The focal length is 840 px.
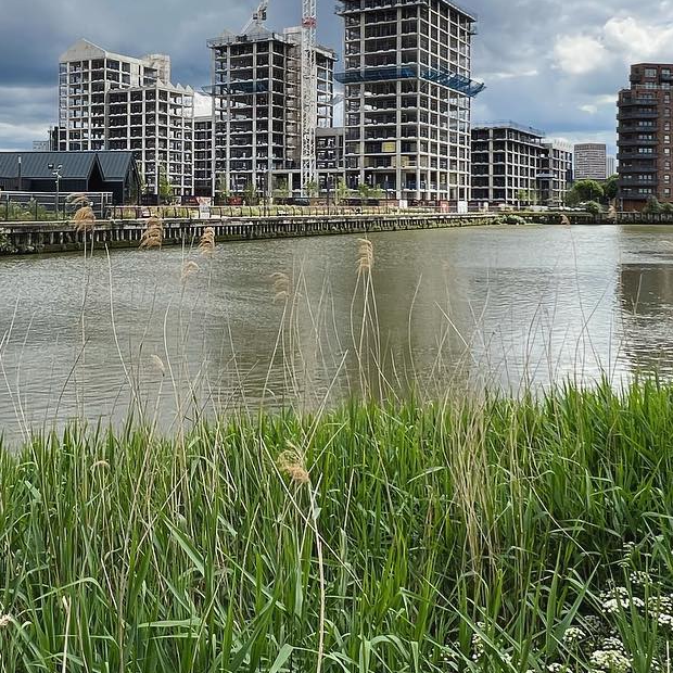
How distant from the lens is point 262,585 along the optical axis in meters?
3.07

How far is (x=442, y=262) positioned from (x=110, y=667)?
37.3 metres

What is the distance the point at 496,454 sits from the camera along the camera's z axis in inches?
190

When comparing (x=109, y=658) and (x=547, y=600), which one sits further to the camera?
(x=547, y=600)

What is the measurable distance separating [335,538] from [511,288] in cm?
2409

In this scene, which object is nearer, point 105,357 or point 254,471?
point 254,471

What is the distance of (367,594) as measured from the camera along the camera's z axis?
10.2 feet

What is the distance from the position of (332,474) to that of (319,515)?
2.22 ft

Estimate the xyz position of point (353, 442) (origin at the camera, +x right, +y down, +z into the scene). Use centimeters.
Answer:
(6, 58, 513)

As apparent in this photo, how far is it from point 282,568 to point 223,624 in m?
0.53

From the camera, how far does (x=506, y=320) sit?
19695 millimetres

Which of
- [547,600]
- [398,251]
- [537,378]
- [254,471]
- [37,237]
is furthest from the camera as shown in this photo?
[398,251]

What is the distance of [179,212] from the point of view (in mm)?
38054

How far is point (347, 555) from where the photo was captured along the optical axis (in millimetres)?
3787

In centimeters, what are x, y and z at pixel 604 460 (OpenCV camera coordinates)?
(141, 63, 504)

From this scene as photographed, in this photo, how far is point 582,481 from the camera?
467 cm

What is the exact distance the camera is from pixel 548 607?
3.15 m

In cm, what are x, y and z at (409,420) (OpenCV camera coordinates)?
(46, 53, 608)

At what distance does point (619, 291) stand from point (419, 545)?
82.1ft

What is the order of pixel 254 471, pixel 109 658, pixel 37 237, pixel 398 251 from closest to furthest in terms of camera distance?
pixel 109 658 → pixel 254 471 → pixel 37 237 → pixel 398 251

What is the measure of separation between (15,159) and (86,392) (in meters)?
65.3

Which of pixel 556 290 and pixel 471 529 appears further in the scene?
pixel 556 290

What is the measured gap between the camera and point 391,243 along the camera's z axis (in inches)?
2370
